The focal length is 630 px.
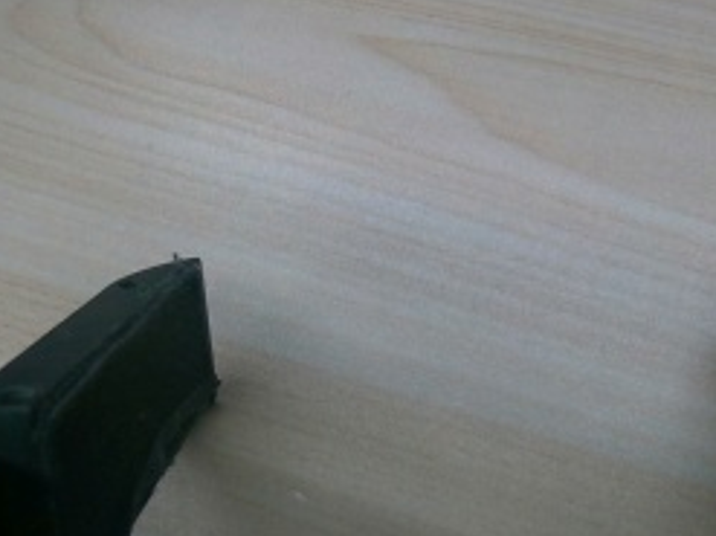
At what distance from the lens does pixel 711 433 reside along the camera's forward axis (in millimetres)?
90

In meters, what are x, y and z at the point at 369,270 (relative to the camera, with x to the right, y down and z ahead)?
(0.002, 0.000, 0.109)

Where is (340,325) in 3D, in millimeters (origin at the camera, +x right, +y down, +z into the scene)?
(-2, 9, 105)

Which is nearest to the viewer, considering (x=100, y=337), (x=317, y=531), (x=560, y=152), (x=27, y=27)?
(x=100, y=337)

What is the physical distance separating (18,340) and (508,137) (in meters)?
0.09

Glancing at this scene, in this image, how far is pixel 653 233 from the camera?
10.6 centimetres

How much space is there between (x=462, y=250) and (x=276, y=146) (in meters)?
0.04

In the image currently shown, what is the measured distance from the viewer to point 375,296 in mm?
107

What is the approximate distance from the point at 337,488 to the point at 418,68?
83 mm

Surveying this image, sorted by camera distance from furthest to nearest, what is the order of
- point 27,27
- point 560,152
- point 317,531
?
1. point 27,27
2. point 560,152
3. point 317,531

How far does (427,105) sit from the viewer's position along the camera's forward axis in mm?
124

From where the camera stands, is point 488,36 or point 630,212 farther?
point 488,36

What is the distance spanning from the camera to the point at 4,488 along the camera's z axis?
0.184 feet

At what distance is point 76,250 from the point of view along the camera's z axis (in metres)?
0.12

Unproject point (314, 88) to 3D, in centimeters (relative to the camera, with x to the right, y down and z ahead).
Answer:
(-0.8, -3.7, 12.9)

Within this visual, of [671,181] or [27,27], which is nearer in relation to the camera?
[671,181]

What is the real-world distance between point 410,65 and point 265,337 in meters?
0.06

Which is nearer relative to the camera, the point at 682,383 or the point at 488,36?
the point at 682,383

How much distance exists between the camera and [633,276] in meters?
0.10

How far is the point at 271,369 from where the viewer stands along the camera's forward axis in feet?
0.34

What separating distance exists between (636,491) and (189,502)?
6.5 centimetres

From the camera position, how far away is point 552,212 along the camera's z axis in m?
0.11

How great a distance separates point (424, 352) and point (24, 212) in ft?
0.26
